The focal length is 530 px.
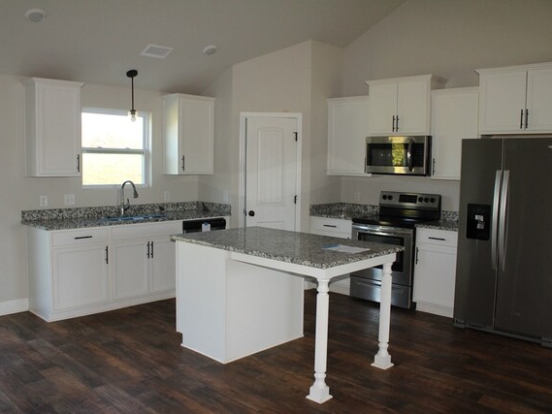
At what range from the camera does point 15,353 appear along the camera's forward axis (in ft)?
13.4

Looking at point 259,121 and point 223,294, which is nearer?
point 223,294

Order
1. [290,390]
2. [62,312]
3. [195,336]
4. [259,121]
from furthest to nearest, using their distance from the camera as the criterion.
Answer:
[259,121], [62,312], [195,336], [290,390]

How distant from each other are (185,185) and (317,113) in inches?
73.0

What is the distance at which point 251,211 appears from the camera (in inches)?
240

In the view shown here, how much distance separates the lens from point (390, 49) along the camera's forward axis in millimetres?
6138

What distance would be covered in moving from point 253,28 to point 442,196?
269 cm

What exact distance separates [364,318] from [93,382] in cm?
262

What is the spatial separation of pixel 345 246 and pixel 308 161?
2.47 m

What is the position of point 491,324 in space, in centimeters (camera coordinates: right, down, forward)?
(192, 104, 469)

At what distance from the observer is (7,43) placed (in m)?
4.52

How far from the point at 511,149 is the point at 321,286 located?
2.31 metres

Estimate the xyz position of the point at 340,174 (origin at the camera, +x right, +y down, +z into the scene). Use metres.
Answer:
(0.76, -0.39, 6.28)

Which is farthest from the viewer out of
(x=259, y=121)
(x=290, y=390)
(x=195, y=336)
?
(x=259, y=121)

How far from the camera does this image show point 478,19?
5443 millimetres

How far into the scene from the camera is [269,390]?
3.51m

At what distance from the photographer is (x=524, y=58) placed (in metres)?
5.16

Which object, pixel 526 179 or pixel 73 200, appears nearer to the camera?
pixel 526 179

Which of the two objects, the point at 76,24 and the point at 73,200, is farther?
the point at 73,200

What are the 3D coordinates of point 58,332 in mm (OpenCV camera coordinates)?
(-1901, 1094, 4608)

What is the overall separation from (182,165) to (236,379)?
3037 millimetres

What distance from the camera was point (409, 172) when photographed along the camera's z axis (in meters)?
5.51

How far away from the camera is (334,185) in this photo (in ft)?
21.4
